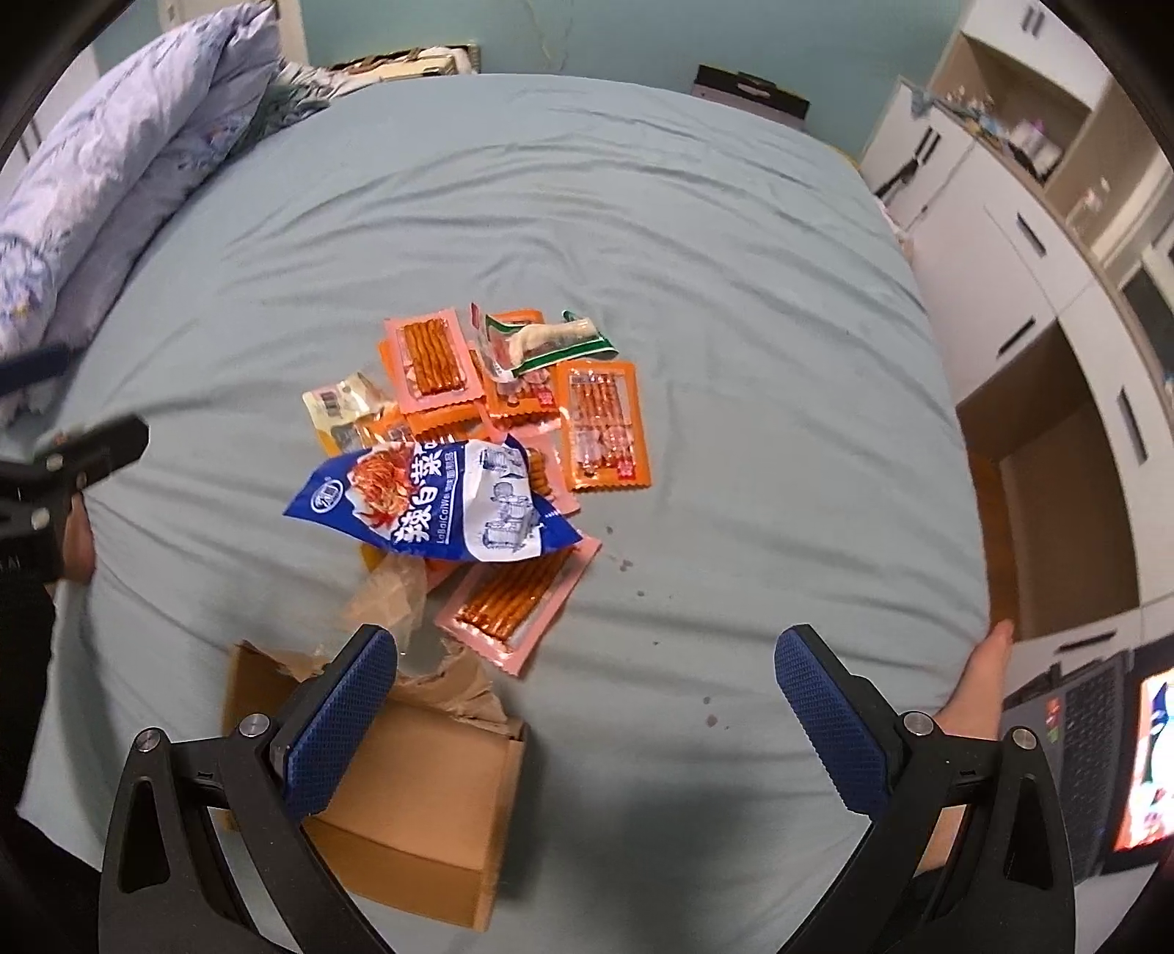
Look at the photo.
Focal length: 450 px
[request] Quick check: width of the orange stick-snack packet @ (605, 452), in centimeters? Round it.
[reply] 7 centimeters
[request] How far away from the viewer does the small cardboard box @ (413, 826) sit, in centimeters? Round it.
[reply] 24 centimeters
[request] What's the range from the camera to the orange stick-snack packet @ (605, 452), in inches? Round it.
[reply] 14 inches
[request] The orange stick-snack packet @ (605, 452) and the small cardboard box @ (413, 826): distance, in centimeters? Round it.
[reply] 32 centimeters
